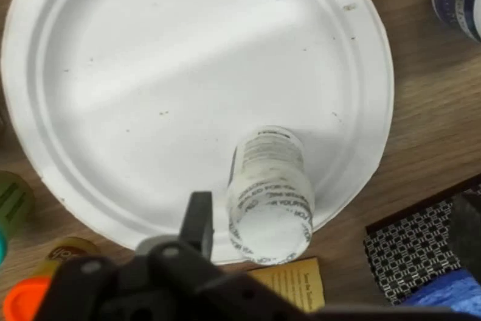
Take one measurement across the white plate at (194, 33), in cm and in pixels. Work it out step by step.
Physical size ≈ 21.7 cm
Edges: (6, 93), (393, 93)
Size in pixels = 393 − 6 = 387 px
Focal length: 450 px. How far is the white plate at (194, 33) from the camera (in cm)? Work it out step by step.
Depth = focal length × physical size ÷ size in pixels = 450 × 21.7 ÷ 387 = 25.2 cm
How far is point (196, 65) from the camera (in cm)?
26.1
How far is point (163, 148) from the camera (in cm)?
28.5
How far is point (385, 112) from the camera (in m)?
0.252
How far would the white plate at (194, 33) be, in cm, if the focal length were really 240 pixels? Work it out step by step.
Depth = focal length × physical size ÷ size in pixels = 240 × 21.7 ÷ 387 = 13.5 cm
